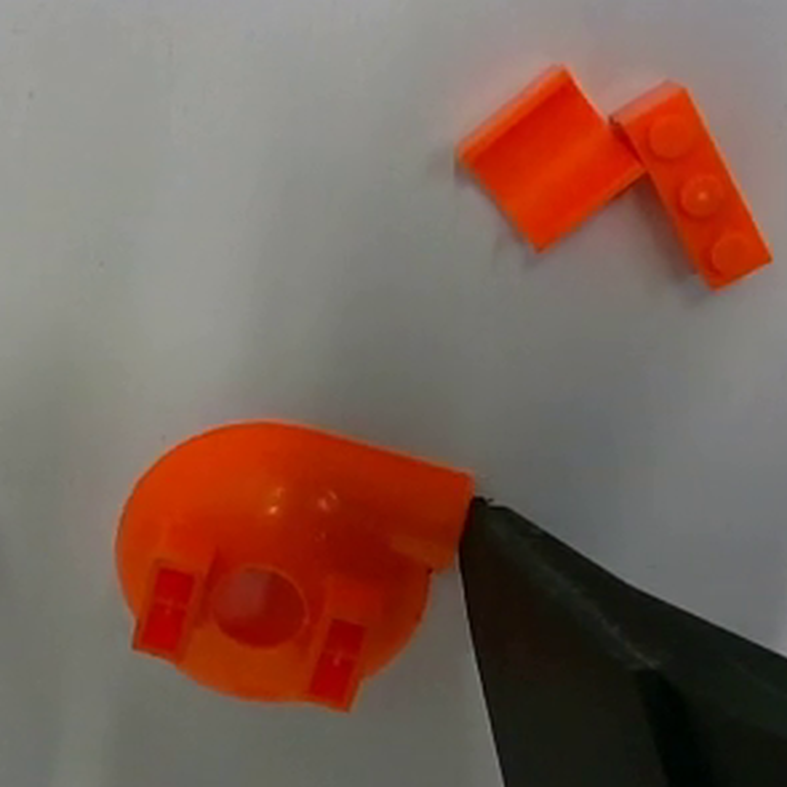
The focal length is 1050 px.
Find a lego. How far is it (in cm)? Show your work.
Pixel: (550, 161)
Edges: (506, 107), (592, 212)
Apparent size = sqrt((592 - 506)^2 + (212 - 107)^2) = 136 px
Physical size: about 1.6 cm
Distance = focal length * physical size / apparent size = 1050 * 1.6 / 136 = 12.4 cm
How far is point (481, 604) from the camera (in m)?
0.139
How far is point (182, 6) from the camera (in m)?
0.129
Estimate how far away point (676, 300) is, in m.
0.133
